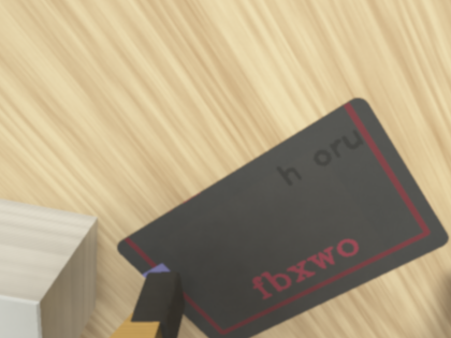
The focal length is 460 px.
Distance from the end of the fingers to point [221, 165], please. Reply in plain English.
The Euclidean distance from the gripper fingertips to point [221, 165] is 0.045 meters.
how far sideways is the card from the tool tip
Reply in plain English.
Taken left-right from the claw, the card is located 0.009 meters left.
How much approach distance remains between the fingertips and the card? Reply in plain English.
The forward offset of the card from the gripper's fingertips along the tool axis is 0.012 meters.
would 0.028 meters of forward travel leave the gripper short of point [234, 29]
No
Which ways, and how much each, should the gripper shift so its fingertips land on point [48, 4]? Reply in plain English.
The arm brings its fingertips to point [48, 4] by translating the gripper 0.065 meters left, 0.073 meters up and 0.016 meters forward.
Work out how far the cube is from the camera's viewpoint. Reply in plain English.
The cube is at a depth of 0.104 meters.
